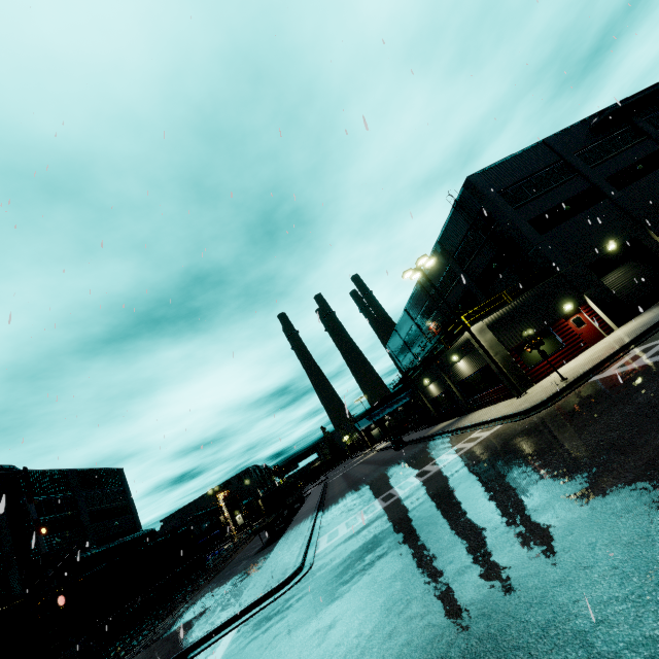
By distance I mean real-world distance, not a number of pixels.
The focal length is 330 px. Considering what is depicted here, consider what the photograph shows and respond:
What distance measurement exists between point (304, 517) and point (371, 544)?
19145mm

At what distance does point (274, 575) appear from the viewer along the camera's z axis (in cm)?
1368

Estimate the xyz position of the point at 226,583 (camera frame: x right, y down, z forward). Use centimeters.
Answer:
(-706, 1732, 2248)

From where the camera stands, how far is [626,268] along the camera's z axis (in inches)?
917

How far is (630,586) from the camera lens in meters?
3.68

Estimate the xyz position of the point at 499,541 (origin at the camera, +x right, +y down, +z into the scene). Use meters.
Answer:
(3.22, 4.00, 6.22)

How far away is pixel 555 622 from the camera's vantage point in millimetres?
3828

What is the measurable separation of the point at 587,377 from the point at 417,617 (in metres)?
13.5

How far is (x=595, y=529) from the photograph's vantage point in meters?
4.91

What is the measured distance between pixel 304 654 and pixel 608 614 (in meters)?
5.82

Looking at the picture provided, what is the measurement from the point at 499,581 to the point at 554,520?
61.5 inches

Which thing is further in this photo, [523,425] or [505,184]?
[505,184]

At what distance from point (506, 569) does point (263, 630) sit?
25.3 ft

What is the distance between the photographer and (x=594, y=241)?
23.7 meters

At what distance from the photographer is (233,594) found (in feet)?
49.2

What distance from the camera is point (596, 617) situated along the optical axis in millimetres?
3578

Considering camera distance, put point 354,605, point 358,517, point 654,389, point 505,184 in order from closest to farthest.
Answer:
point 354,605 < point 654,389 < point 358,517 < point 505,184

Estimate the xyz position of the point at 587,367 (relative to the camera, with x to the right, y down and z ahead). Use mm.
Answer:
(12017, 1751, 15352)

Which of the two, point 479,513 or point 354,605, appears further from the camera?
point 479,513

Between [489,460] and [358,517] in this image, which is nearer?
[489,460]

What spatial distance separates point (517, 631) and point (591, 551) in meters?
1.55

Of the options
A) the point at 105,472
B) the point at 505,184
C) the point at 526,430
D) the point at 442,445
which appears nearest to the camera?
the point at 526,430

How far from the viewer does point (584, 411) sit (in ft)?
34.4
